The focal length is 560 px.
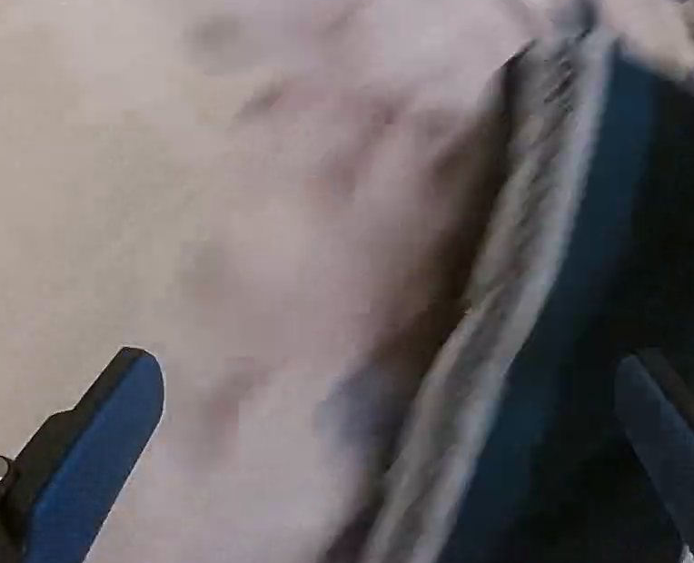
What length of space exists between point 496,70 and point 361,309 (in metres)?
0.108

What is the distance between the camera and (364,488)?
0.178 m

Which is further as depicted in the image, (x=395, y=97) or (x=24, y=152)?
(x=395, y=97)

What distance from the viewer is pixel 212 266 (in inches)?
6.45

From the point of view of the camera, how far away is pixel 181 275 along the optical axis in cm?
16.0

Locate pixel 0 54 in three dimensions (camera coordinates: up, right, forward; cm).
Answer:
(6.6, -11.1, 14.0)

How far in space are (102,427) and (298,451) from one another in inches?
3.59

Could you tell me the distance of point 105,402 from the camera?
0.091m

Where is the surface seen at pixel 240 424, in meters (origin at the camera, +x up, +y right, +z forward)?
(-0.044, -0.033, 0.165)

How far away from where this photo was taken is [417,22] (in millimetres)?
190

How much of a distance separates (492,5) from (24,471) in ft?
0.725

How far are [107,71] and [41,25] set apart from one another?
0.029m

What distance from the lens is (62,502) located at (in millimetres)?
72

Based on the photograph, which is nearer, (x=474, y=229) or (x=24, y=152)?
(x=24, y=152)

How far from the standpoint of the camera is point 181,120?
0.161 m

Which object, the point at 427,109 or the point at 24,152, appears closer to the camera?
the point at 24,152

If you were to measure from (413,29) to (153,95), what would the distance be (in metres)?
0.098

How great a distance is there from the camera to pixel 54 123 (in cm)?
14.7

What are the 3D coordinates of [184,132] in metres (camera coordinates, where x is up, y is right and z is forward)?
(0.044, -0.050, 0.161)

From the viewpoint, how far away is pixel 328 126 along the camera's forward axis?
17.8 centimetres

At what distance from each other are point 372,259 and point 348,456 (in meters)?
0.065
